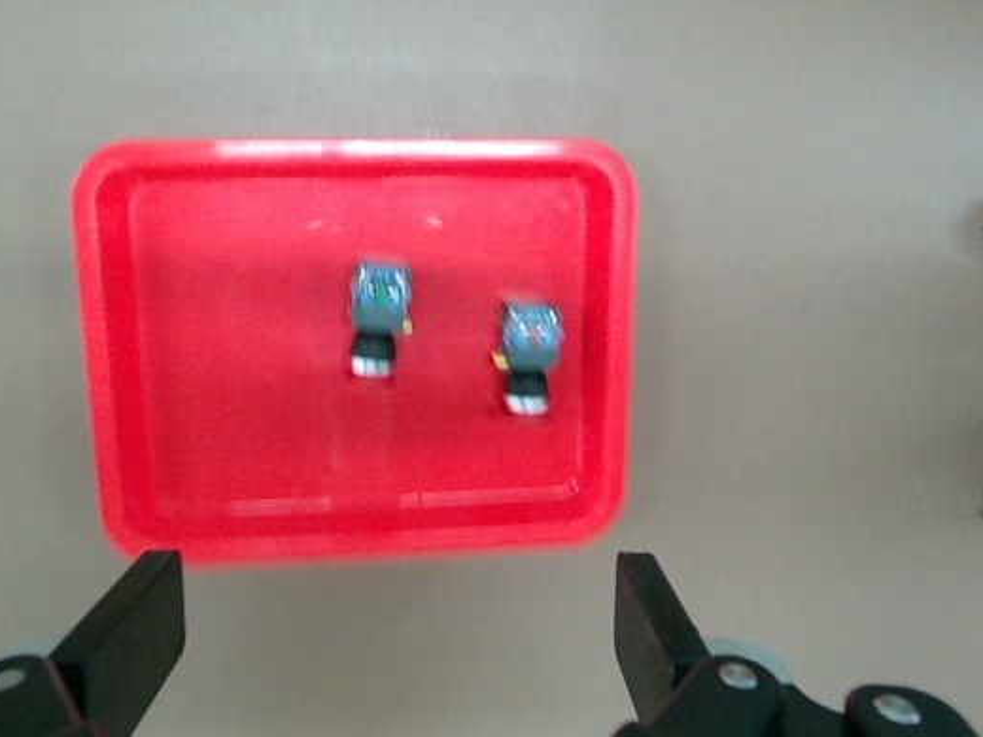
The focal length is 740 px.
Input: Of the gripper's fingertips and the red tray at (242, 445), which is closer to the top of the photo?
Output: The red tray at (242, 445)
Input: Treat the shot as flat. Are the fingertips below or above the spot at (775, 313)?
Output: Below
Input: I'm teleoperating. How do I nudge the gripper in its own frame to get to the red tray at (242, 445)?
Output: Left: 0.125 m; down: 0.066 m; forward: 0.310 m
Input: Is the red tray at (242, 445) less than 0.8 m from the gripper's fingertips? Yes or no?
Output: Yes
